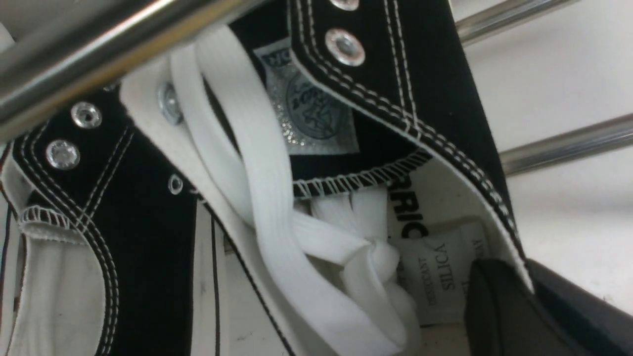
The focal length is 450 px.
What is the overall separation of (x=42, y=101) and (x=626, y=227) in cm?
23.7

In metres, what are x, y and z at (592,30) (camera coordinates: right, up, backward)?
(0.141, 0.077, -0.229)

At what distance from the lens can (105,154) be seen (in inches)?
6.43

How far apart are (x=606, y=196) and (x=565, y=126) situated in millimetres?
39

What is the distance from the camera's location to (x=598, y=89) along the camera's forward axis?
0.224m

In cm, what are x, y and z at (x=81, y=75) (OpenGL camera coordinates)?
(-3.3, 1.5, -6.3)

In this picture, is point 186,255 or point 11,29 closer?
point 186,255

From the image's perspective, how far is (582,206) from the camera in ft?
0.722

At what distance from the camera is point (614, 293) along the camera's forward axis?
208 millimetres

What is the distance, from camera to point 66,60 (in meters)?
0.062

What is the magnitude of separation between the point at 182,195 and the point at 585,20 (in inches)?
8.60

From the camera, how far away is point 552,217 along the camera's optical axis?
0.740 ft

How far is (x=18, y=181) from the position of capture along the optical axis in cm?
15.4

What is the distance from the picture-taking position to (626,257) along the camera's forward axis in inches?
8.20

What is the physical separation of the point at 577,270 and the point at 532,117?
0.262ft

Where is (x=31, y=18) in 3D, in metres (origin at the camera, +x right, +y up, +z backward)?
(-0.241, 0.138, -0.379)

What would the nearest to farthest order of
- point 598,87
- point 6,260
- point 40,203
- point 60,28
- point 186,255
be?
point 60,28
point 40,203
point 186,255
point 598,87
point 6,260

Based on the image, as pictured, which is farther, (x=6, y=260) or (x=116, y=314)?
(x=6, y=260)

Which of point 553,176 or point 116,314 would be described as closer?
point 116,314

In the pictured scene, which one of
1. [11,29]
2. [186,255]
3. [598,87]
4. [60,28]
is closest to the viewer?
[60,28]

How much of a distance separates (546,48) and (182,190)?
199 millimetres

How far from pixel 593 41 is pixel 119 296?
0.248 meters

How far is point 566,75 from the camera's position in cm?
23.1
